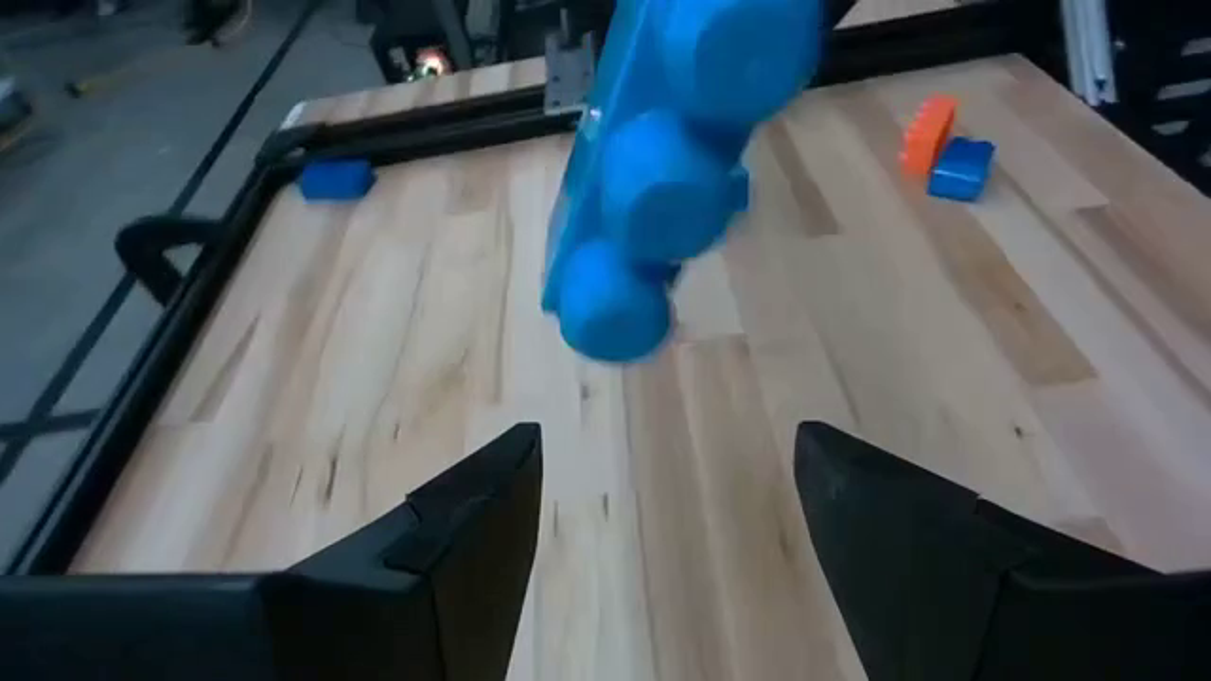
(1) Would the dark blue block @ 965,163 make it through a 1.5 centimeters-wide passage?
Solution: No.
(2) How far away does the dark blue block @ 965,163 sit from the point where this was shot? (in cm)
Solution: Approximately 43.3 centimeters.
